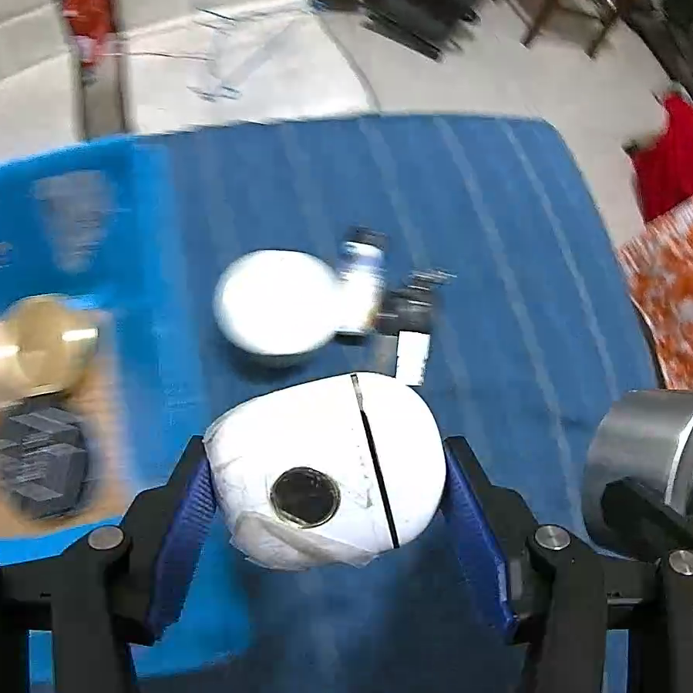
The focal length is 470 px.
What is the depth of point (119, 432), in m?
0.27
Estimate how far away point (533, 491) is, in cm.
29.7
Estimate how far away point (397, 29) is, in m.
1.40
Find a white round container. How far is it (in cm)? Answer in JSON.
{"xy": [277, 302], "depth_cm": 27.8}
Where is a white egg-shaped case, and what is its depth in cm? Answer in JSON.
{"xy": [323, 478], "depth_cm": 10.0}
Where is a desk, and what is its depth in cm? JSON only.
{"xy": [476, 198], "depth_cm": 36.3}
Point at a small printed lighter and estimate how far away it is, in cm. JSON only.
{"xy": [361, 274], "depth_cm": 32.3}
